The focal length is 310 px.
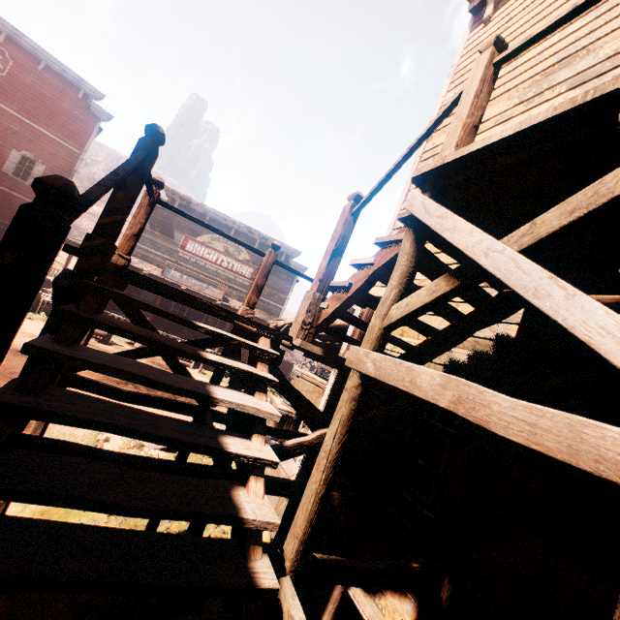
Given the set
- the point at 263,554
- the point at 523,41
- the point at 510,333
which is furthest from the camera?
the point at 510,333

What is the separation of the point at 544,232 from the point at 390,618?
3.98 meters

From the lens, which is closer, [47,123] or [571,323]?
[571,323]

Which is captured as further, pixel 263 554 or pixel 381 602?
pixel 381 602

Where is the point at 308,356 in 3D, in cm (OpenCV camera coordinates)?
(-2, 48, 321)

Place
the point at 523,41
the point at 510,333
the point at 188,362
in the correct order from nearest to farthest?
the point at 523,41 < the point at 510,333 < the point at 188,362

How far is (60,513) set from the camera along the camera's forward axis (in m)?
4.18

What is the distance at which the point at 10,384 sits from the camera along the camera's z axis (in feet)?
5.34

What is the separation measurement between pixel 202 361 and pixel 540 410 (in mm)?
1992

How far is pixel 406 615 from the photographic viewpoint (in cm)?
308

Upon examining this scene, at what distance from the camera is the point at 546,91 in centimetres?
420

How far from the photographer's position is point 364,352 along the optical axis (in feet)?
6.66

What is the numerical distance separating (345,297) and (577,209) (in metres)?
1.78

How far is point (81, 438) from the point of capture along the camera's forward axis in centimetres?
591

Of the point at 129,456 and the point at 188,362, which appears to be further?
the point at 188,362

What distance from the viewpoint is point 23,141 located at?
17500 mm

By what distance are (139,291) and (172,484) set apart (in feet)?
79.6

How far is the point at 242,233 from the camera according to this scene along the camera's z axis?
2003cm

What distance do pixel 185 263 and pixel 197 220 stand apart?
16.4 metres

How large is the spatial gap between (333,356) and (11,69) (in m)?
25.0

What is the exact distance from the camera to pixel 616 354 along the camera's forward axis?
0.94m

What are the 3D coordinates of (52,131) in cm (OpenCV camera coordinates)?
(-1513, -1051, 1823)

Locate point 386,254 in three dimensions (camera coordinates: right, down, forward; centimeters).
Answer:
(64, -47, 259)
